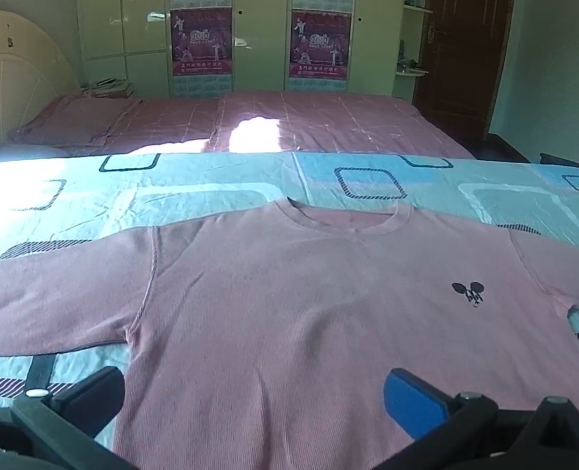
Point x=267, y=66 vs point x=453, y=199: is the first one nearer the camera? No.
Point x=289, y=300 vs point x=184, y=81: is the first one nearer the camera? Yes.
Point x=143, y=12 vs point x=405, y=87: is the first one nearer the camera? Yes.
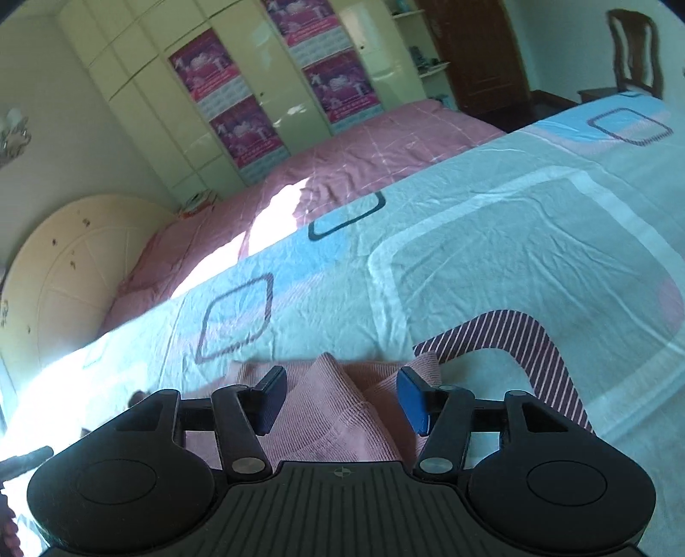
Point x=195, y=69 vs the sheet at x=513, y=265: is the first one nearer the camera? No.
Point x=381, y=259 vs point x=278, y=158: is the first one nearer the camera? Yes.
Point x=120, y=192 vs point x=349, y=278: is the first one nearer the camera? No.
